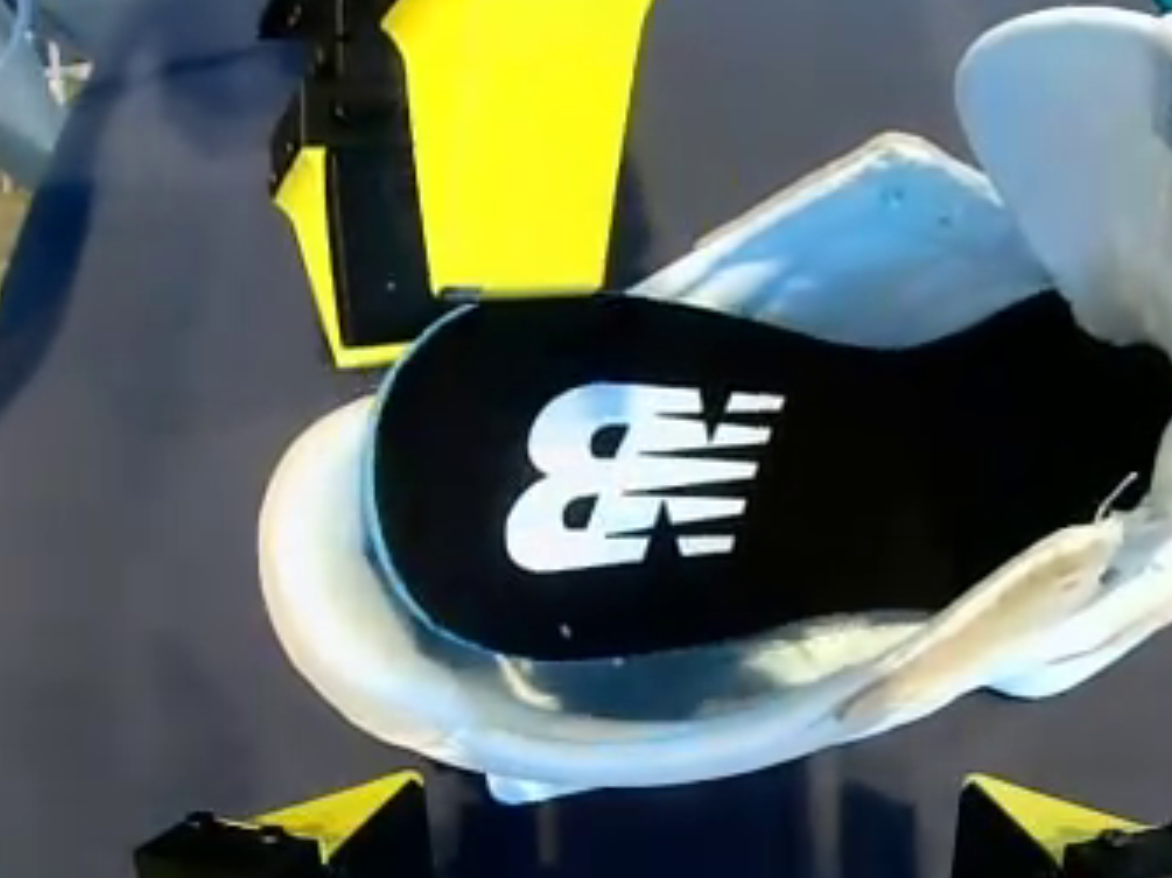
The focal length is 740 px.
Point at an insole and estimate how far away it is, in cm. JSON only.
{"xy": [613, 473], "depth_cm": 11.6}
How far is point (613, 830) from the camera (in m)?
0.19
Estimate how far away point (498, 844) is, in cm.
18.7
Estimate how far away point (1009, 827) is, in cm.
8.8
